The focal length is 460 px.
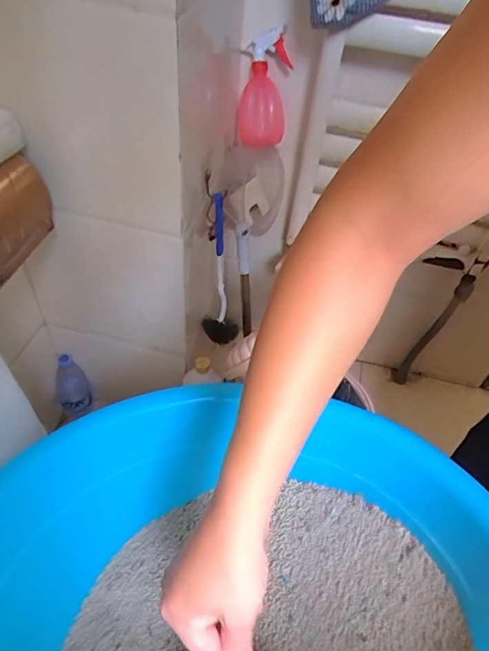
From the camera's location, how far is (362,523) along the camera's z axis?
0.465 m

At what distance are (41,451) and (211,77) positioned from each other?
2.228 feet

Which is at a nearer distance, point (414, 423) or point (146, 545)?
point (146, 545)

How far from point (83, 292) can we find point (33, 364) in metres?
0.204

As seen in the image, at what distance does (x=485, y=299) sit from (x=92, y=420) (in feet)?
2.907

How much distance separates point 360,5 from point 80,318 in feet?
2.596

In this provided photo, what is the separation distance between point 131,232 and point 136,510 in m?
0.429

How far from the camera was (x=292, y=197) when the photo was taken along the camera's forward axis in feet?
3.450

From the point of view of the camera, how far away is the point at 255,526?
310 mm

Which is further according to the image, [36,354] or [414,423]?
[414,423]

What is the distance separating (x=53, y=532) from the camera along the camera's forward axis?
434mm

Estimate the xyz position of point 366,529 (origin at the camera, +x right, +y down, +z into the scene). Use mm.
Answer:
(122, 206, 458)

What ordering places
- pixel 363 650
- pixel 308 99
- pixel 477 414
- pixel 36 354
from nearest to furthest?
pixel 363 650, pixel 308 99, pixel 36 354, pixel 477 414

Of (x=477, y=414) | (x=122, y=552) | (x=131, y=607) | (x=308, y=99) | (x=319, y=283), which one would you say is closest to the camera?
(x=319, y=283)

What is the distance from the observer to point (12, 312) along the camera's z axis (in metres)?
0.886

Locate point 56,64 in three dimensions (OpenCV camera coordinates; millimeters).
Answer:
(-231, -322, 561)

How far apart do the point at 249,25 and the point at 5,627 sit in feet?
3.149

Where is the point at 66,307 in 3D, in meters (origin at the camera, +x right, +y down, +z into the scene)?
(-0.378, -0.039, 0.967)

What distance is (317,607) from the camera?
40.5cm

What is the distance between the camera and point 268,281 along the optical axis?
1208 mm

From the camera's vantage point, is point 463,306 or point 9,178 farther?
point 463,306

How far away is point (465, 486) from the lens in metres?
0.404

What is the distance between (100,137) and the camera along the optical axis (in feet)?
2.673
